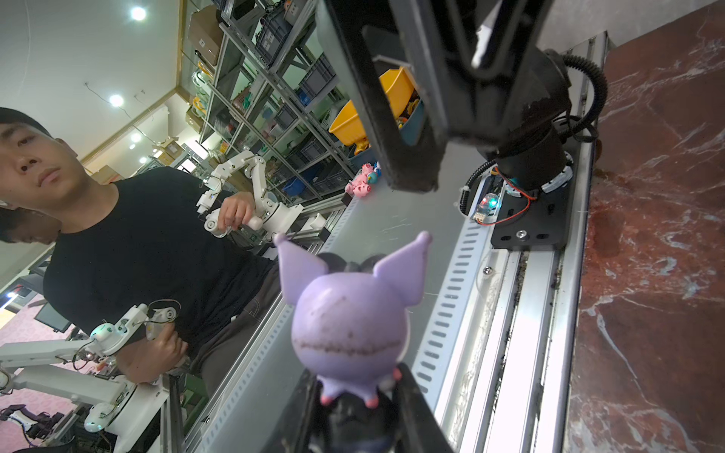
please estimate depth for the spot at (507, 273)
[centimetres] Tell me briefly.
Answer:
The camera sees the spot at (507, 273) at a depth of 27.2 centimetres.
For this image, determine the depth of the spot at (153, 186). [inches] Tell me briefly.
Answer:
The z-distance from the camera to the spot at (153, 186) is 29.0 inches.
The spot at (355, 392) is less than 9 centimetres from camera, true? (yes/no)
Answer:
Yes.
